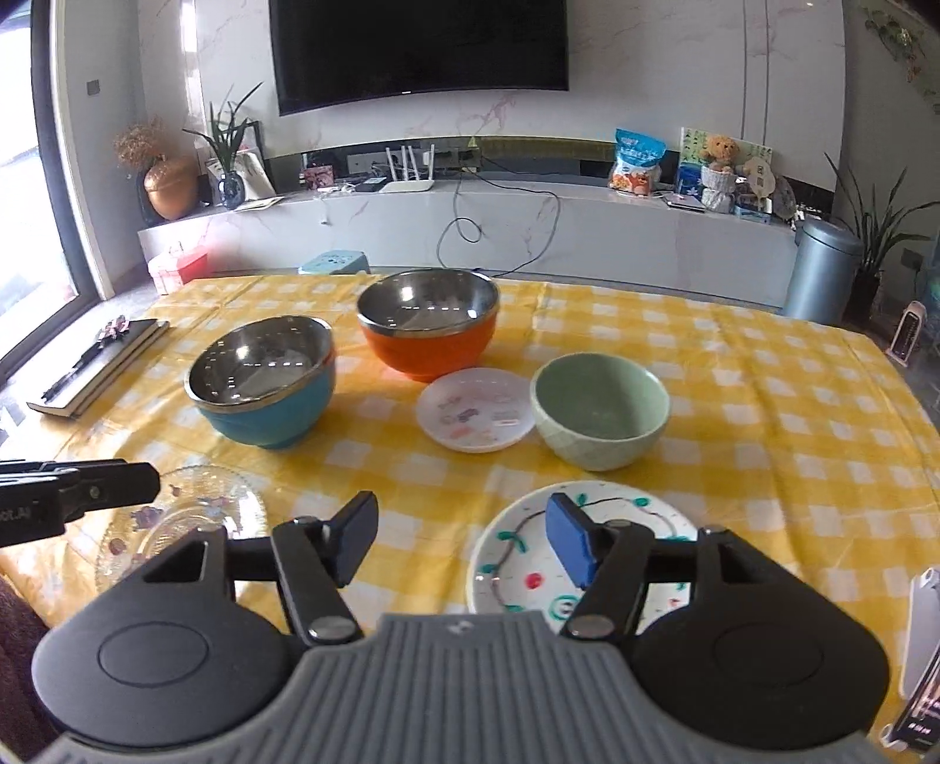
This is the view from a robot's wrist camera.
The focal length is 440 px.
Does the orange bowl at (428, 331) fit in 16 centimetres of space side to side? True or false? True
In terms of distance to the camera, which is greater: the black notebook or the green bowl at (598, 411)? The black notebook
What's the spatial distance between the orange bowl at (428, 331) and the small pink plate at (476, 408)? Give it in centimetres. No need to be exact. ~8 centimetres
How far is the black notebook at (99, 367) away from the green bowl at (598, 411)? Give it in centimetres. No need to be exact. ~60 centimetres
